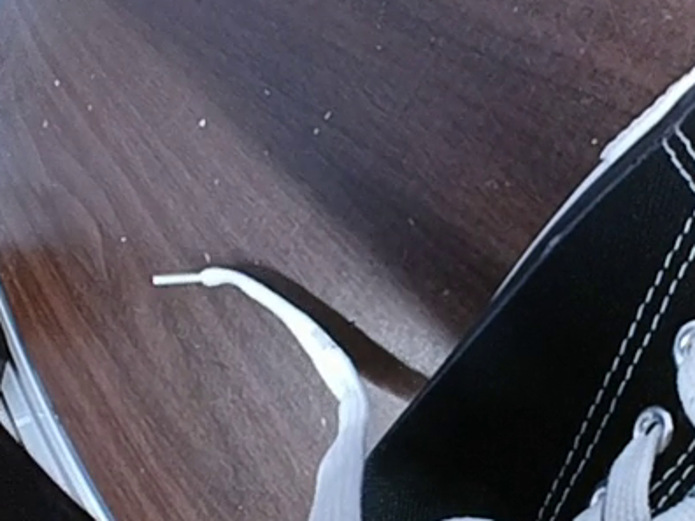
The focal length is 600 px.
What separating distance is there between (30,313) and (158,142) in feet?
0.45

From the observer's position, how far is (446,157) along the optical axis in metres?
0.15

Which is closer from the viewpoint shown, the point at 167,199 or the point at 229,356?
the point at 229,356

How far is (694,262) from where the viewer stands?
83 millimetres

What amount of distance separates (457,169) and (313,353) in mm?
64

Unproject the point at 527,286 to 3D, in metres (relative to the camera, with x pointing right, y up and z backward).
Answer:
(0.033, -0.005, -0.106)

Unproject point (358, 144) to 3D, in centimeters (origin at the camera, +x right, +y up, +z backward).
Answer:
(0.3, 3.2, -16.6)

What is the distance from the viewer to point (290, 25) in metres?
0.19

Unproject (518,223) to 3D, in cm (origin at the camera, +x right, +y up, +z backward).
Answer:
(4.0, 0.9, -13.6)

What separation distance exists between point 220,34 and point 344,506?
173 millimetres

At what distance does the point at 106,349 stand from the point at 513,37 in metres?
0.20

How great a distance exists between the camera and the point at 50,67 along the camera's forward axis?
0.30m

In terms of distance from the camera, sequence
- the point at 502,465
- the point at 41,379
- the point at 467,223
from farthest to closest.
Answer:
the point at 41,379
the point at 467,223
the point at 502,465

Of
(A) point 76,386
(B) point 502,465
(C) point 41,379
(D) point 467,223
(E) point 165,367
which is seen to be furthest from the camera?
(C) point 41,379

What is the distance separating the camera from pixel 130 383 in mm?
228

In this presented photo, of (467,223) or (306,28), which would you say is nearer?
(467,223)

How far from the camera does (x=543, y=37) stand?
13.4 centimetres

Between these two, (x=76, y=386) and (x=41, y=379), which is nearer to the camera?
(x=76, y=386)

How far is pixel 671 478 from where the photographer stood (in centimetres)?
7.5

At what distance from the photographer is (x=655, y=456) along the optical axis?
79 millimetres

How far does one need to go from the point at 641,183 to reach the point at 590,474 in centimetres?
5.2

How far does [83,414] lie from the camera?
252 mm
